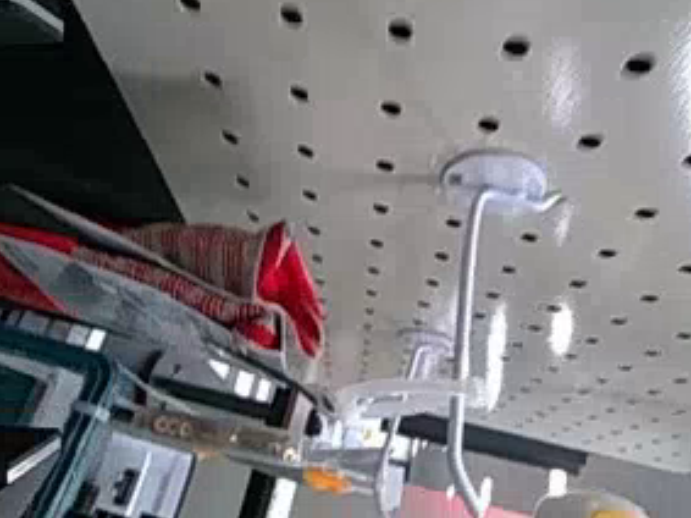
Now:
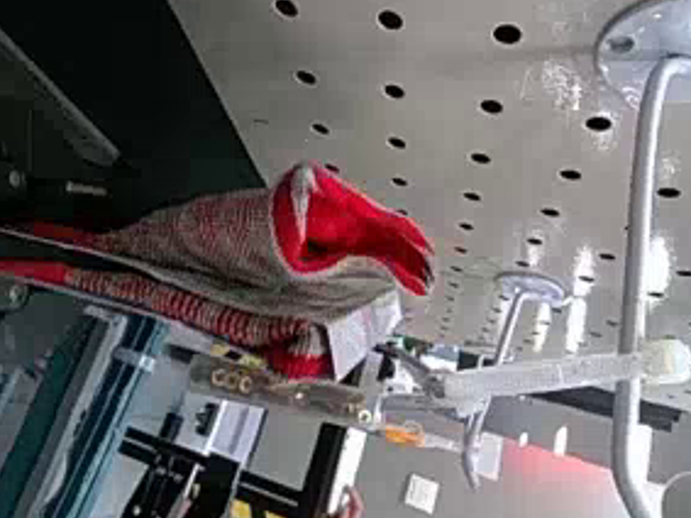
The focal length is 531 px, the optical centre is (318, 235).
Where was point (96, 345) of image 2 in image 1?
[36, 406]
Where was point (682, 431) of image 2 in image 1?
[590, 475]
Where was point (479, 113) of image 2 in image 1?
[372, 213]
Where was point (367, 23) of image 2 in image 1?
[290, 152]
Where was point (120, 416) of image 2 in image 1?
[79, 461]
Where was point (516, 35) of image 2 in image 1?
[390, 167]
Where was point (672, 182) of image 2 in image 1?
[508, 262]
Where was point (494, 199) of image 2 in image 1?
[389, 273]
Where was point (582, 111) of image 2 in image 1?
[441, 214]
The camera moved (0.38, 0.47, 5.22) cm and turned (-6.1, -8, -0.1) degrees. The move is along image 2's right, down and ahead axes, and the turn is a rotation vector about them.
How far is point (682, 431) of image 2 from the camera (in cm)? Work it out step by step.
Match in image 1: (590, 475)
Lens distortion: small
With the camera's turn undone = (590, 475) rotated by (6.1, 8, 0.1) degrees = (676, 427)
Parallax in x = 676 - 682 = -6 px, too small to triangulate
Depth by eye ≈ 242.5 cm
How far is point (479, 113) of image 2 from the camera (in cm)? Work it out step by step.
Match in image 1: (372, 213)
Lens distortion: small
With the camera's turn undone = (372, 213) rotated by (6.1, 8, 0.1) degrees = (450, 155)
Parallax in y = 155 - 113 = 42 px
Pixels from centre = 155 - 235 = -80 px
Depth = (focal length * move down - pixels from centre * move ahead) / parallax = (531 * 0.47 - (-80) * 5.22) / 42 = (249.57 - (-417.6)) / 42 = 667.17 / 42 = 15.9 cm
